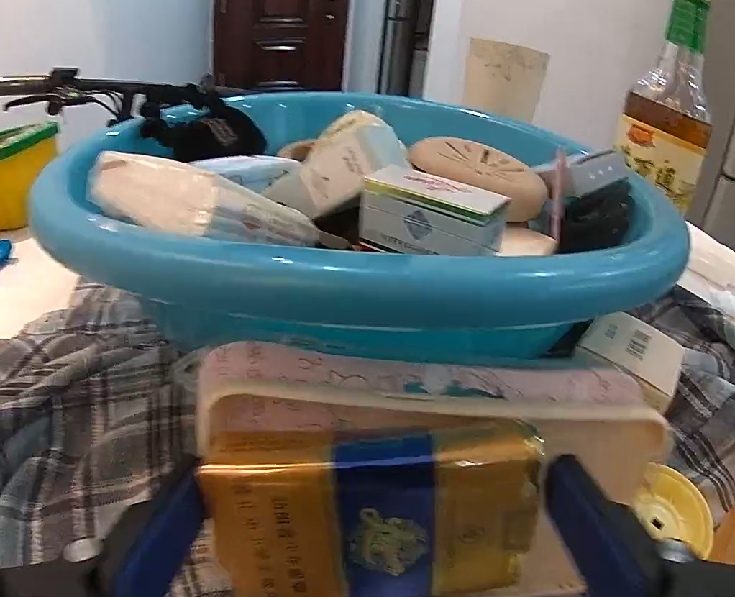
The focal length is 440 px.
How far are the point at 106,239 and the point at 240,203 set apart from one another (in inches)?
1.65

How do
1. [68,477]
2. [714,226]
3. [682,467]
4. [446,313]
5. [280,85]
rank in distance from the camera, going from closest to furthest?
[446,313] < [68,477] < [682,467] < [714,226] < [280,85]

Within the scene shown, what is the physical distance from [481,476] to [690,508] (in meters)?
0.136

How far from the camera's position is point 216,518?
0.099 meters

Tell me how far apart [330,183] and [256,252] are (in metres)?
0.117

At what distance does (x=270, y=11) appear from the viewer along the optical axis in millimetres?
3225

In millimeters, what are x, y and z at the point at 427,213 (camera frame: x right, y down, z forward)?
(22, -32, 163)

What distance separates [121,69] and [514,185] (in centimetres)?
190.9

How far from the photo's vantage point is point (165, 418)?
178mm

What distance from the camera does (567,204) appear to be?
0.213 metres

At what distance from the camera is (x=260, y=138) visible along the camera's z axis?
31.1cm

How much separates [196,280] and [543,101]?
5.595 ft

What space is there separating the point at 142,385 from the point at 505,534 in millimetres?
169

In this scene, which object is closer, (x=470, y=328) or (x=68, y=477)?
(x=470, y=328)

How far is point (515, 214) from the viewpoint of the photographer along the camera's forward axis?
0.208m

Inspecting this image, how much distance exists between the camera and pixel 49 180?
0.154 m

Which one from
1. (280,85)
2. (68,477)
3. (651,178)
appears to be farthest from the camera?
(280,85)

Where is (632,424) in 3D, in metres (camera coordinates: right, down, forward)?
(0.086, 0.039, 0.121)

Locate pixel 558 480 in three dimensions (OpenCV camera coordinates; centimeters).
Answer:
(4.7, 4.4, 9.5)

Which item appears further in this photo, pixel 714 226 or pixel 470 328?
pixel 714 226

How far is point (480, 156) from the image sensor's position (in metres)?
0.245

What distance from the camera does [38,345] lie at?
0.203 m

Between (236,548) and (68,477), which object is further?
(68,477)
